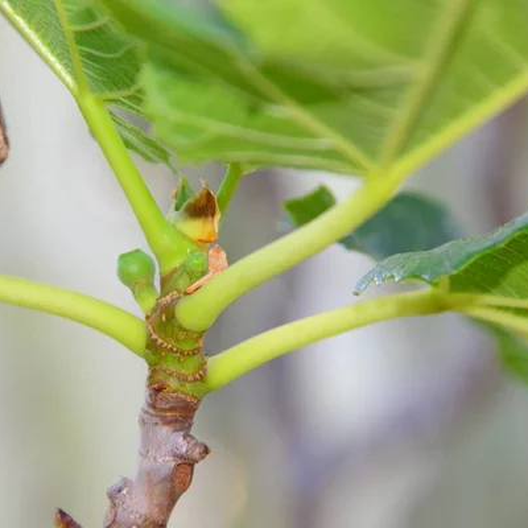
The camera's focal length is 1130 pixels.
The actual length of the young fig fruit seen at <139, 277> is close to 12 mm.
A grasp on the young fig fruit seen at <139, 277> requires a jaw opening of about 7 mm.
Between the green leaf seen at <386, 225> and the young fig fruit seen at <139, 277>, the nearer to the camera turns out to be the young fig fruit.
